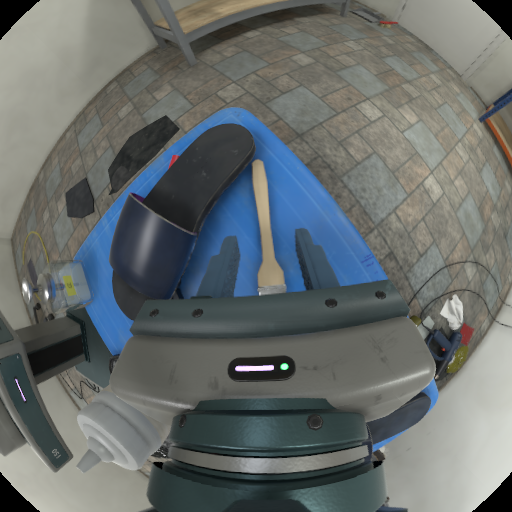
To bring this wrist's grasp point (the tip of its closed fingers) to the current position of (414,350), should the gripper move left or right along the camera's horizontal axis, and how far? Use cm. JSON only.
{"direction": "right", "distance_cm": 3.9}

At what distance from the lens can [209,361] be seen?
5.4cm

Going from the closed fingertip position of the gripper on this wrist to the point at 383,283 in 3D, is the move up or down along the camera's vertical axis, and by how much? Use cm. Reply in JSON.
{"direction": "down", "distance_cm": 2.2}

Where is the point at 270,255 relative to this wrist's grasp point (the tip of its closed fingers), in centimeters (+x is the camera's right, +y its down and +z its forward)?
(0.6, 1.0, 4.3)

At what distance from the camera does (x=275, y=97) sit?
0.71 meters

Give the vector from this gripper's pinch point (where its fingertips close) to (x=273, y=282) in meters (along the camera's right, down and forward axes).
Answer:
(0.009, 0.038, 0.042)

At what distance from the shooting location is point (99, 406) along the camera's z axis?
80 millimetres

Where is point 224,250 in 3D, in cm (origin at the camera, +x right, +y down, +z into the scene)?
(-2.2, -0.4, 14.0)

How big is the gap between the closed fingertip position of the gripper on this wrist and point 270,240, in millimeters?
44

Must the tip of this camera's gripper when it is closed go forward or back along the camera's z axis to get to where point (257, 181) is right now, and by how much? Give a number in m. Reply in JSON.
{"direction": "forward", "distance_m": 0.045}

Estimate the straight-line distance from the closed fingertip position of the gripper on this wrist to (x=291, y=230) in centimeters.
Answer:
5.8

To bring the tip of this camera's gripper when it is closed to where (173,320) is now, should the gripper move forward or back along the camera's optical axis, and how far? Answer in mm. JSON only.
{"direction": "back", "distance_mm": 92}

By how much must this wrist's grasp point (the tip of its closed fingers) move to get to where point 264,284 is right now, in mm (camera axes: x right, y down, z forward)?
(0, 40, 43)

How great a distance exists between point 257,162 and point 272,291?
0.464 ft

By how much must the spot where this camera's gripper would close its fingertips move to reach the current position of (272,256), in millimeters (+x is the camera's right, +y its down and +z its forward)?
(8, 11, 43)

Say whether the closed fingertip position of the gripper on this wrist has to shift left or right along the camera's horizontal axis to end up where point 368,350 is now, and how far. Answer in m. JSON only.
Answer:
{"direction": "right", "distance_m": 0.024}

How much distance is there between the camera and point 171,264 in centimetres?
17.4

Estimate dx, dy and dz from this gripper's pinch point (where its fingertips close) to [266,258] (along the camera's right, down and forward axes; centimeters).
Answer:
(0.2, 1.3, 4.3)
